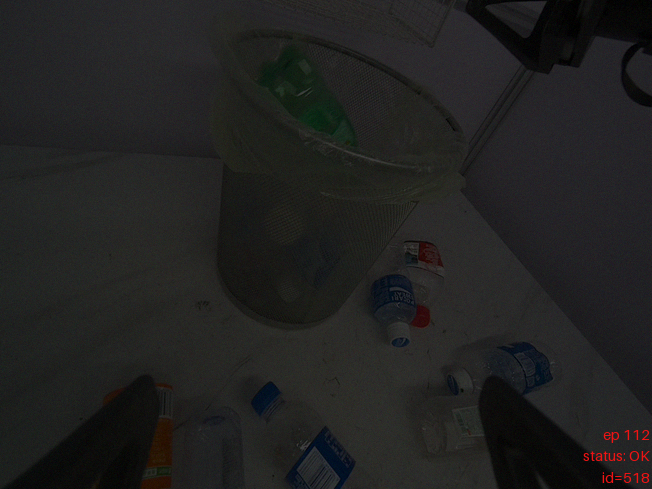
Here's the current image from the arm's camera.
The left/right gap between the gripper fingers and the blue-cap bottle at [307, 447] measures 0.6in left.
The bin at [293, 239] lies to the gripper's left.
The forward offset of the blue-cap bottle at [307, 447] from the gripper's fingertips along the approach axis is 4.5in.
